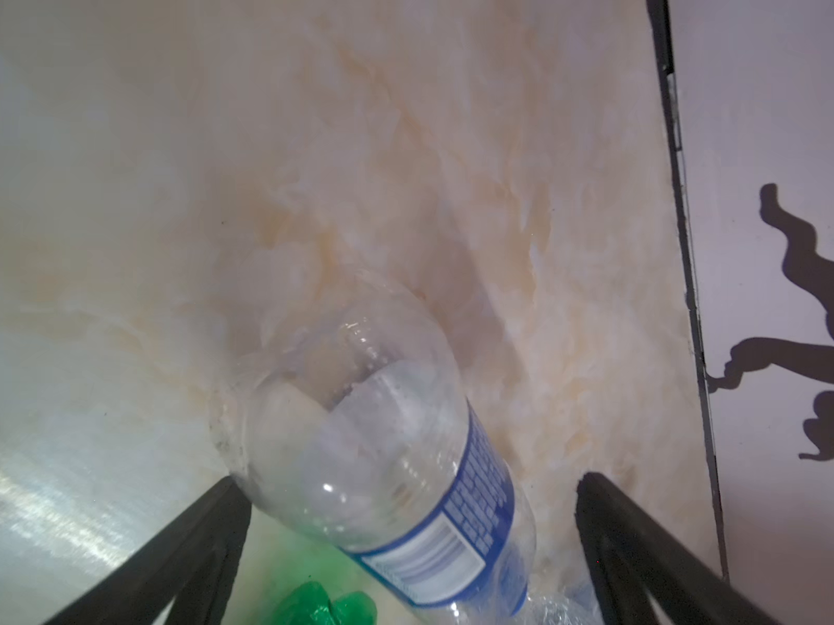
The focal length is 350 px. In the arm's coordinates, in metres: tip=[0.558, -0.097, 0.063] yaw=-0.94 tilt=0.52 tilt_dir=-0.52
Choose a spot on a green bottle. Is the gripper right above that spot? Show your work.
Green bottle: at (308, 606)
Spot straight below the gripper: (406, 499)
Gap right in the picture: about -0.024 m
Gap up in the picture: about -0.062 m
Picture right, in the arm's axes = (cos(yaw), sin(yaw)) = (cos(-0.94), sin(-0.94)) = (0.590, -0.808)
Picture up, in the arm's axes = (-sin(yaw), cos(yaw)) = (0.808, 0.590)
Move = gap right * picture right + gap up * picture up = -0.024 * (0.590, -0.808) + (-0.062) * (0.808, 0.590) = (-0.064, -0.017) m
Goal = tip + move = (0.558, -0.097) + (-0.064, -0.017) = (0.494, -0.114) m
Length of the move = sqrt((-0.064)^2 + (-0.017)^2) = 0.066 m
Lined up (within 0.02 m)? 0.066 >= 0.02, so no
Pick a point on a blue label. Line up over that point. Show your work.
Blue label: at (437, 567)
Spot straight below the gripper: (406, 499)
Gap right in the picture: about 0.006 m
Gap up in the picture: about -0.018 m
Picture right, in the arm's axes = (cos(yaw), sin(yaw)) = (cos(-0.94), sin(-0.94)) = (0.590, -0.808)
Picture up, in the arm's axes = (-sin(yaw), cos(yaw)) = (0.808, 0.590)
Move = gap right * picture right + gap up * picture up = 0.006 * (0.590, -0.808) + (-0.018) * (0.808, 0.590) = (-0.011, -0.015) m
Goal = tip + move = (0.558, -0.097) + (-0.011, -0.015) = (0.547, -0.112) m
Length of the move = sqrt((-0.011)^2 + (-0.015)^2) = 0.019 m
Lined up to begin with (within 0.02 m)? 0.019 < 0.02, so yes
